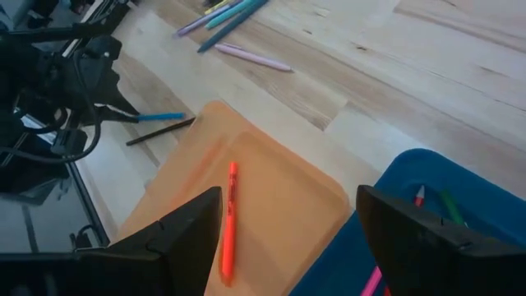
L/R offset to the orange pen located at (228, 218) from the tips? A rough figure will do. left 5 centimetres
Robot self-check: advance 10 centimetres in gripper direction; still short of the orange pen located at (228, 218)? yep
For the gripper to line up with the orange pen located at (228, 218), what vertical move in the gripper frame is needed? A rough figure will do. down 13 centimetres
